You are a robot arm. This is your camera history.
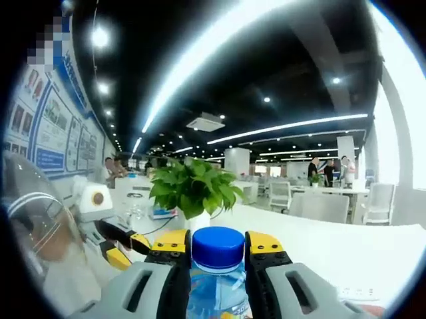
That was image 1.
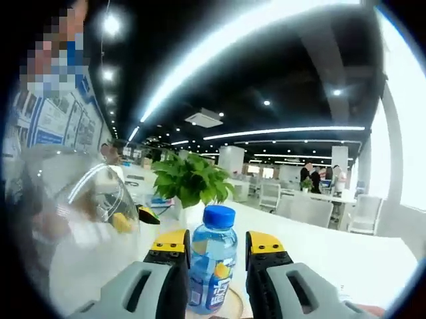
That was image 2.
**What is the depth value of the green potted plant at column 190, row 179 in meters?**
0.54

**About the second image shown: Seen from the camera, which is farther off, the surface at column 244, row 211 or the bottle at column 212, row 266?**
surface at column 244, row 211

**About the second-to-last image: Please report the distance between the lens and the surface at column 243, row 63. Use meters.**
1.95

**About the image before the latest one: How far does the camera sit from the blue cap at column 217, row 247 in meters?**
0.08

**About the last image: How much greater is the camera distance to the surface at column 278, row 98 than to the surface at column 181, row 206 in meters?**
2.08

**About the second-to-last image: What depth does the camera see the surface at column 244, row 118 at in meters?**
3.75

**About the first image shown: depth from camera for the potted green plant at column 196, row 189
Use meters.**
0.47

